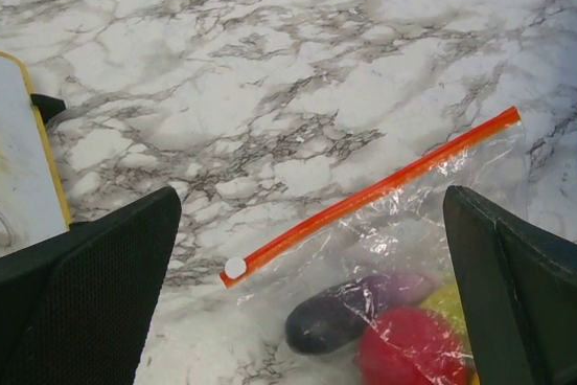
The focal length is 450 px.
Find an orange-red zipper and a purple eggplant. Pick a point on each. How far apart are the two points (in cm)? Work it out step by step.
Orange-red zipper: pixel (487, 129), depth ≈ 36.1 cm
Purple eggplant: pixel (330, 317), depth ≈ 32.9 cm
Offset across the image ≈ 18.6 cm
Depth offset = 36.1 - 32.9 = 3.2 cm
Straight-line distance = √(offset across the image² + depth offset²) = √(18.6² + 3.2²) = 18.9 cm
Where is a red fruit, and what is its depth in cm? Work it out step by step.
Pixel: (411, 343)
Opposite edges: (360, 345), (461, 345)
Size in the image = 461 - 360 = 101 px
True size ≈ 7.0 cm
Depth = focal length · true size / size in the image = 450 · 7.0 / 101 = 31.2 cm
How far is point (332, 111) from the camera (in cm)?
50.0
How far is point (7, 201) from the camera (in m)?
0.356
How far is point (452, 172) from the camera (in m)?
0.369
